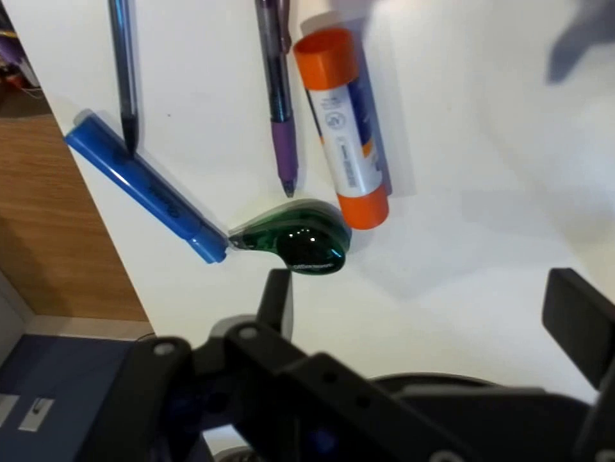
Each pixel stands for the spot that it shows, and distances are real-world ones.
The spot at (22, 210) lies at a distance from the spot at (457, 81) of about 166.5 centimeters.
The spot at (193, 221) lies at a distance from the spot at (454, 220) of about 17.4 centimeters.
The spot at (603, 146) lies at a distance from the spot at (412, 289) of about 15.9 centimeters.
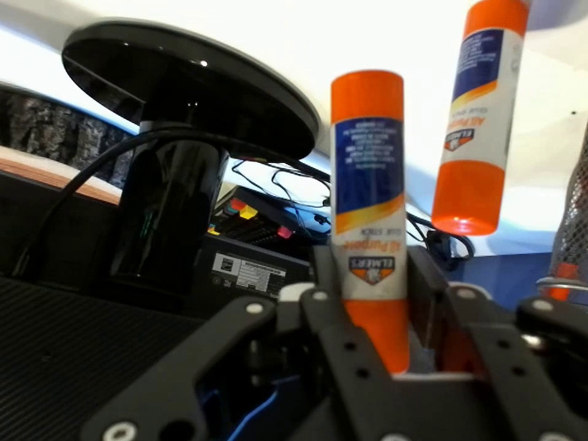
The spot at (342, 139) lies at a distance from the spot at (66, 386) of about 26.3 centimeters.
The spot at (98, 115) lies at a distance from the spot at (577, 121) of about 43.5 centimeters.
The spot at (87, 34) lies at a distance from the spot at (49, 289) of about 17.3 centimeters.
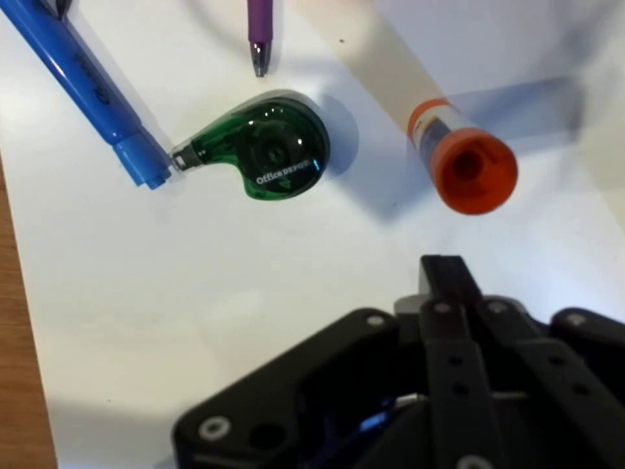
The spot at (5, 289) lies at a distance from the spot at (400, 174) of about 124.9 centimeters.
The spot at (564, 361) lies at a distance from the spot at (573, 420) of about 2.0 centimeters.
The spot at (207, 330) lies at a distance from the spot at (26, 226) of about 12.3 centimeters.
